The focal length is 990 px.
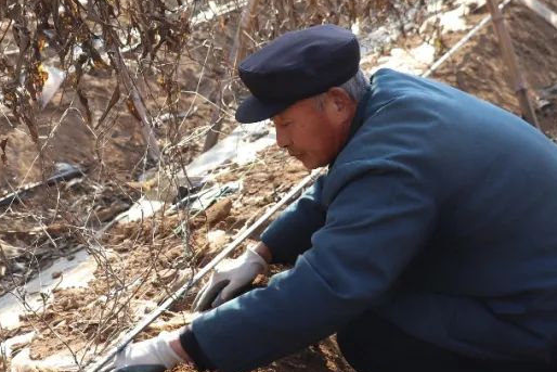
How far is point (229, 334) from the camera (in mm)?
2358

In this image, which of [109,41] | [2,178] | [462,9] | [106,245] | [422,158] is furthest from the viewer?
[462,9]

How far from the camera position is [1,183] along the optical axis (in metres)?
5.96

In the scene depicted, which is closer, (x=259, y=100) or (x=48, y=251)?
(x=259, y=100)

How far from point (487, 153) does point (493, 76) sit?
4.29 m

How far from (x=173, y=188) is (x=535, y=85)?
3.99 metres

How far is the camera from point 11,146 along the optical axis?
6346 mm

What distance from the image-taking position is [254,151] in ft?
17.3

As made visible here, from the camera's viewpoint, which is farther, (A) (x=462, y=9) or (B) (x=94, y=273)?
(A) (x=462, y=9)

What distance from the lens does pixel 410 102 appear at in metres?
2.45

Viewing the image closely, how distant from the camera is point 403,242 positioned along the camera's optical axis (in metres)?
2.32

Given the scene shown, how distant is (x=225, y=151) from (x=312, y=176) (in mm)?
1649

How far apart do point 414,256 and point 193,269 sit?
1063mm

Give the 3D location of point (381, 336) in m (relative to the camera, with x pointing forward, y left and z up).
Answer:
(2.75, -0.28, -0.41)

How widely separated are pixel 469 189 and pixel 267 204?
1746 millimetres

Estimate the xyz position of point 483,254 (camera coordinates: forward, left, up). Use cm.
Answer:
(253, -50, -17)

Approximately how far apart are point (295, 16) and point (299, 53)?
247 cm

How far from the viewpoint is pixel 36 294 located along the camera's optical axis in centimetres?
417

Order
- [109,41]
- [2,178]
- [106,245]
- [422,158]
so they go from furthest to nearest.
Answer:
[2,178]
[106,245]
[109,41]
[422,158]

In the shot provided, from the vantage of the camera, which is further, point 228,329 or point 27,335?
point 27,335

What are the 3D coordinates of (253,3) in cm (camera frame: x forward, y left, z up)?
(509, 13, 94)

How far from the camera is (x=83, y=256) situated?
493 centimetres

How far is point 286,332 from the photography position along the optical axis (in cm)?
233
